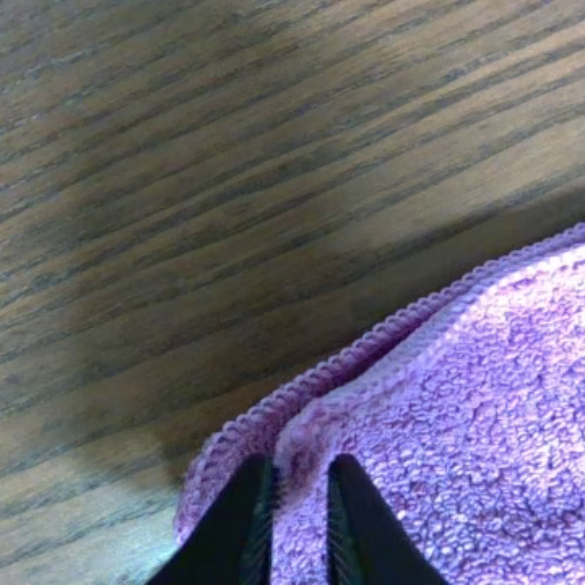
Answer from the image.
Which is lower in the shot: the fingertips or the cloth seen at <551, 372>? the fingertips
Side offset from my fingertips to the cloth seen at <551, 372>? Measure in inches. 2.2 right
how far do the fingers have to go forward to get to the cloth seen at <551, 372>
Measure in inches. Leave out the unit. 0.9
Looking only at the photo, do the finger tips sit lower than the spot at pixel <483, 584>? no
